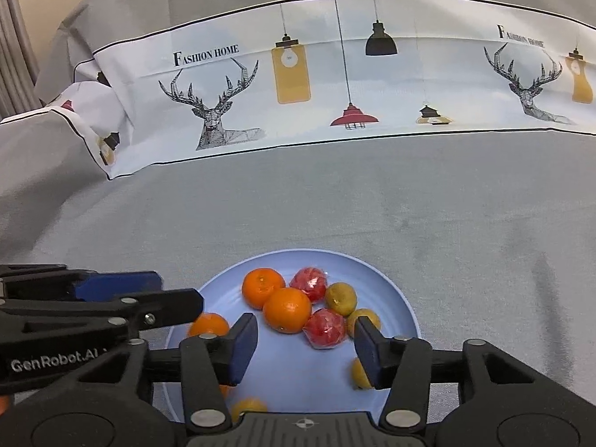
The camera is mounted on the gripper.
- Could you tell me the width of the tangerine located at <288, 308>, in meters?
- My estimate is 0.035 meters.
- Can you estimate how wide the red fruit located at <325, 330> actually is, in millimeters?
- That'd be about 31 millimeters.
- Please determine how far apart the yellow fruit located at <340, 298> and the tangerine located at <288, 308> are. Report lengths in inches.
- Close to 1.7 inches.
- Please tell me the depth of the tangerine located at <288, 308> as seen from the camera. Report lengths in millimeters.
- It's roughly 253 millimeters from the lens.
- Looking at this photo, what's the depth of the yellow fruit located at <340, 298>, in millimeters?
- Depth: 264 millimeters.
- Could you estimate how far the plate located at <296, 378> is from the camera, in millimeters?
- It's roughly 239 millimeters from the lens.
